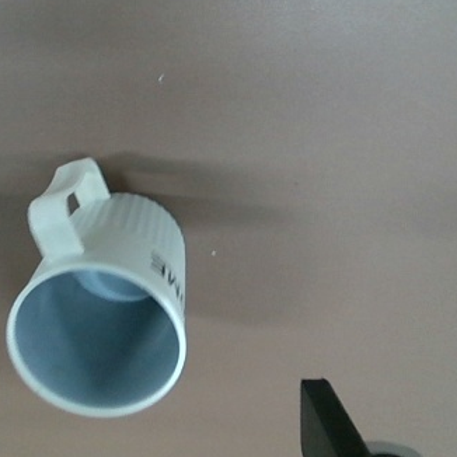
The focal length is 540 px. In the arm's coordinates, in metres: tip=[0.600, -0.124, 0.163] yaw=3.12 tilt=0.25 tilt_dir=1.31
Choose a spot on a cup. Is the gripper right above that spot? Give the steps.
Cup: pixel (96, 323)
Where the gripper would land: (174, 191)
Error right in the image ≈ -0.045 m
Error up in the image ≈ -0.071 m
Image right, in the arm's axes = (cos(yaw), sin(yaw)) = (cos(3.12), sin(3.12)) = (-1.000, 0.022)
Image up, in the arm's axes = (-sin(yaw), cos(yaw)) = (-0.022, -1.000)
Move = error right × image right + error up × image up = -0.045 × (-1.000, 0.022) + (-0.071) × (-0.022, -1.000) = (0.047, 0.070) m
Goal = tip + move = (0.600, -0.124) + (0.047, 0.070) = (0.647, -0.054) m
Distance to move = √(0.047² + 0.070²) = 0.084 m
Lined up (within 0.02 m)? 0.084 ≥ 0.02, so no
